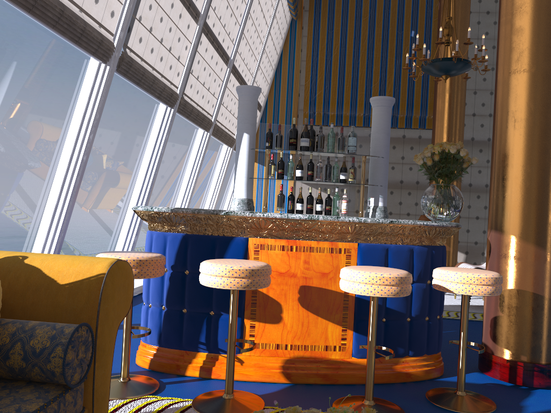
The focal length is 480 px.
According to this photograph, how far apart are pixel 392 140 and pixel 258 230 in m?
7.05

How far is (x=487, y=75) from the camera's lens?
9315 mm

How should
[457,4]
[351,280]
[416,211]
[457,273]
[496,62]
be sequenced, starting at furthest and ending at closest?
[416,211]
[457,4]
[496,62]
[457,273]
[351,280]

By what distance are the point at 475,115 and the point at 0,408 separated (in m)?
9.46

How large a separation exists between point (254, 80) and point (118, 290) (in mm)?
6888

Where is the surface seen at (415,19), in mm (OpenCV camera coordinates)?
(2534, -3750, 9318)

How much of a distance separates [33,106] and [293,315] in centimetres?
2314

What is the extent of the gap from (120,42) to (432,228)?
2769 millimetres

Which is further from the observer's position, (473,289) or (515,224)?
(515,224)

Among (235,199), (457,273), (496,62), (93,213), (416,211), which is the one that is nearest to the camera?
(457,273)

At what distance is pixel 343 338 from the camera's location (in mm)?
3054

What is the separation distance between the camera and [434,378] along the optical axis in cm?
323

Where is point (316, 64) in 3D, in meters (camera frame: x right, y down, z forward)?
(0.60, -2.92, 9.50)

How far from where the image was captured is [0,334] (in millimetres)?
1610

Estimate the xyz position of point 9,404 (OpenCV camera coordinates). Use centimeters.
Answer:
(-84, 59, 146)

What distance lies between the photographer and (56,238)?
3.78 metres

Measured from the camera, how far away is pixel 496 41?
9.31m

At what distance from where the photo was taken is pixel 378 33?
9.39 m

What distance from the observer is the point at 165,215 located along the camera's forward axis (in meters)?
3.04

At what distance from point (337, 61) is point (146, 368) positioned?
7755 mm

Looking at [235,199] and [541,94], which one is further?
[235,199]

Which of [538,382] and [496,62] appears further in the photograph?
[496,62]

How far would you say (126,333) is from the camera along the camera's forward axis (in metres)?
2.75
